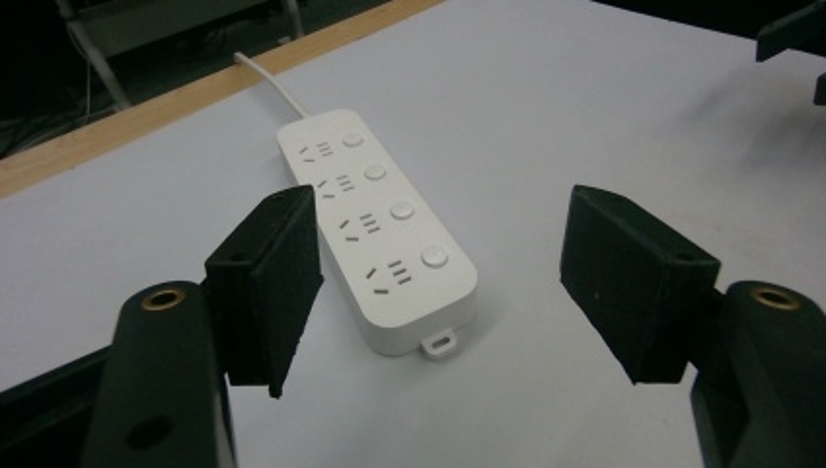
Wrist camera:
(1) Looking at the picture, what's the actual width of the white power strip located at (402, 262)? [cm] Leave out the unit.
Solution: 6.9
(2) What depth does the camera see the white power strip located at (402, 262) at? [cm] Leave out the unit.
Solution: 24.5
